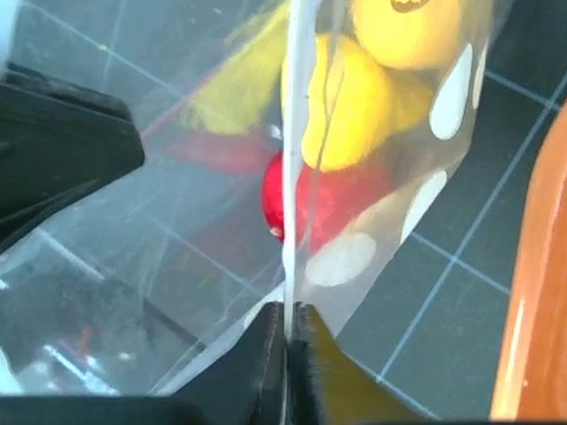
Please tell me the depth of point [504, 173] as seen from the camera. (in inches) 13.0 in
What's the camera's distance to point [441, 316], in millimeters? 368 mm
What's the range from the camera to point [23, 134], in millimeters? 128 mm
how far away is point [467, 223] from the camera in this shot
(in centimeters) 34.8 cm
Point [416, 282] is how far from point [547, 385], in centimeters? 10.1 cm
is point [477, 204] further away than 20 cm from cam yes
